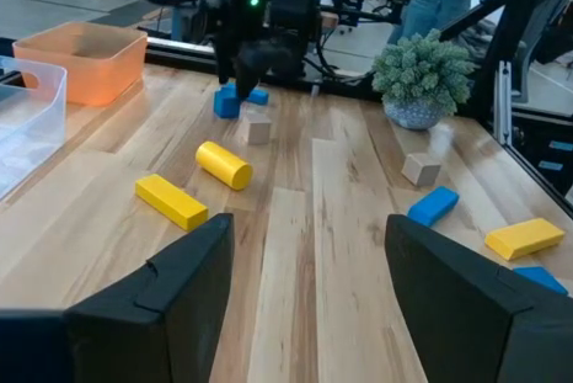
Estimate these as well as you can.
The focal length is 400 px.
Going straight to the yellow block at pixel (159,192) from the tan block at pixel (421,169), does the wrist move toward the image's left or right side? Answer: left
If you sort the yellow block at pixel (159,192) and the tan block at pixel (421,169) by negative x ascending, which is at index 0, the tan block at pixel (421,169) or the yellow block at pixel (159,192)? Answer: the tan block
